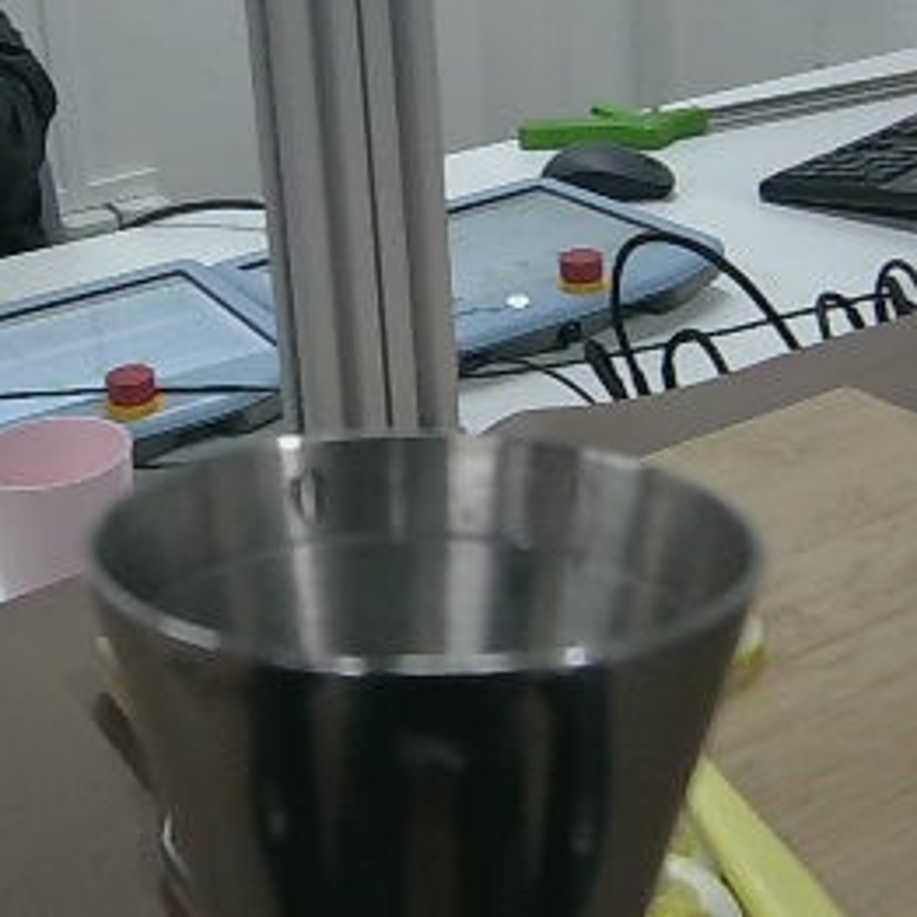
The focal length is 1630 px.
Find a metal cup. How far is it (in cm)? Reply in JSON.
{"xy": [327, 670], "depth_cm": 14.2}
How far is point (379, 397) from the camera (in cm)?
60.1
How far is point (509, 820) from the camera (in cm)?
14.2
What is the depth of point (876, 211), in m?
1.226
